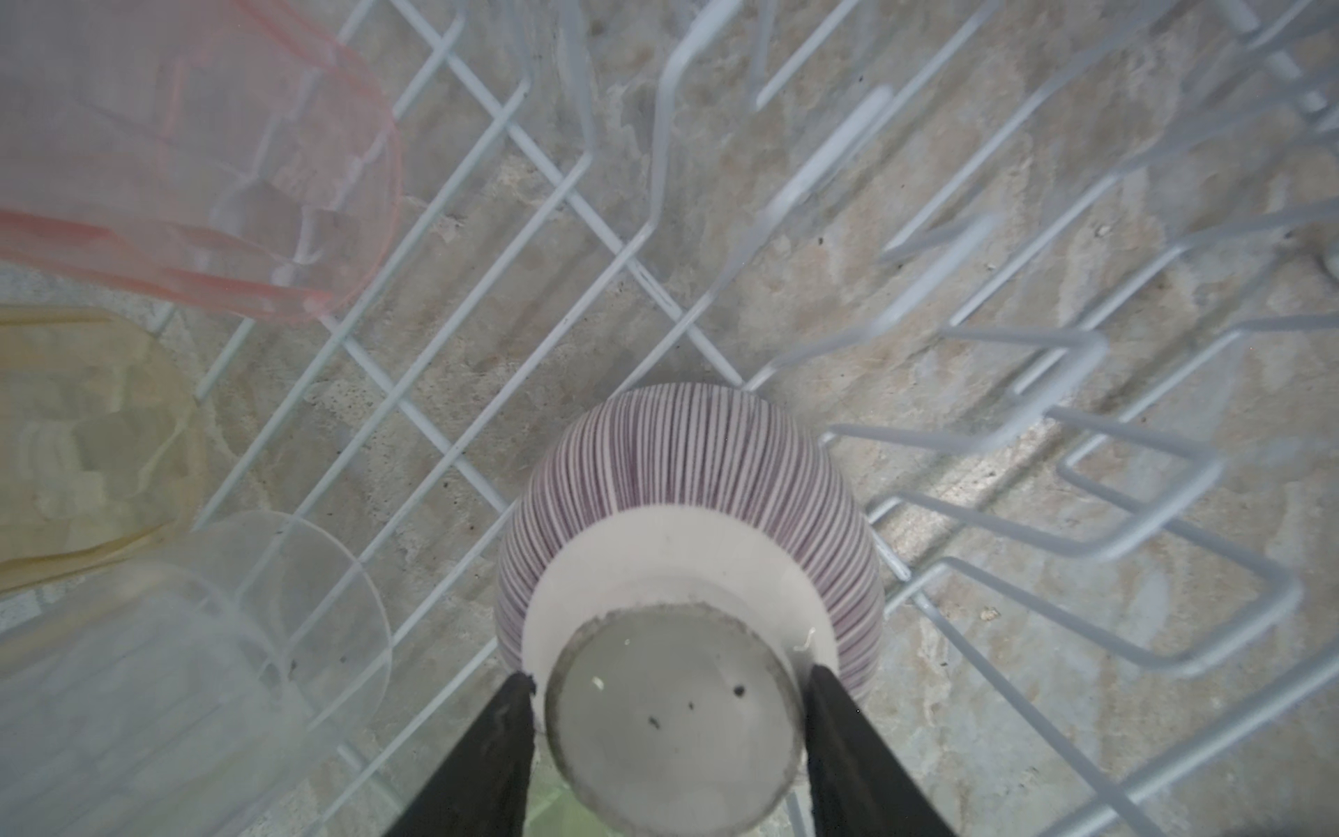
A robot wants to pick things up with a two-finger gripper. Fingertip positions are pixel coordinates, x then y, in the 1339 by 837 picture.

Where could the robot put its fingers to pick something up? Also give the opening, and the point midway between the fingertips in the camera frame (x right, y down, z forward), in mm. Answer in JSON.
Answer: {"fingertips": [[527, 205], [582, 261]], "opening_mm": 25, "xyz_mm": [-35, -61, 156]}

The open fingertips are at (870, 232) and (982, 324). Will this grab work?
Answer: Yes

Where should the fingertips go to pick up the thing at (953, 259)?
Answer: [[882, 257], [937, 329]]

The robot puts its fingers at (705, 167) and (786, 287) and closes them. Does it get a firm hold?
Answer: No

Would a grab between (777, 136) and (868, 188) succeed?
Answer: Yes

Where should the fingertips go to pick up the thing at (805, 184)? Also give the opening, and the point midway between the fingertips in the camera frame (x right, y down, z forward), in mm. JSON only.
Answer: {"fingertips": [[789, 134], [847, 202]], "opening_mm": 27, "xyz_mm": [50, -77, 148]}

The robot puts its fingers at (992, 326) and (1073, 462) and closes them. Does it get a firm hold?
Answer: Yes

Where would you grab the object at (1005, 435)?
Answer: [[985, 378], [1041, 443]]

